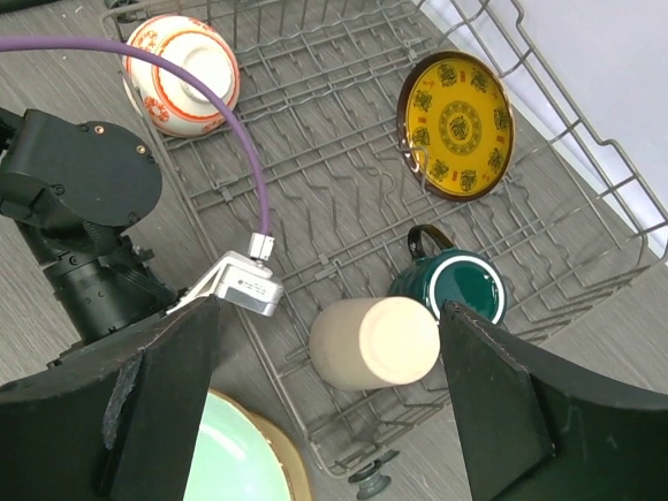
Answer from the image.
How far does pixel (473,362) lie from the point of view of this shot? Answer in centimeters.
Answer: 11.3cm, roughly.
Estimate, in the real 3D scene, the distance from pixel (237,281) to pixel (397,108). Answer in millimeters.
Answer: Looks like 305mm.
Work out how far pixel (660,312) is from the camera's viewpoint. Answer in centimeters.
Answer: 53.3cm, roughly.
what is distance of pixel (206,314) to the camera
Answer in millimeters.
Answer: It's about 136mm away.
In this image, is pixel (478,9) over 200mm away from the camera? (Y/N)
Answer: Y.
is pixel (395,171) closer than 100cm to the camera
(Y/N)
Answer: Y.
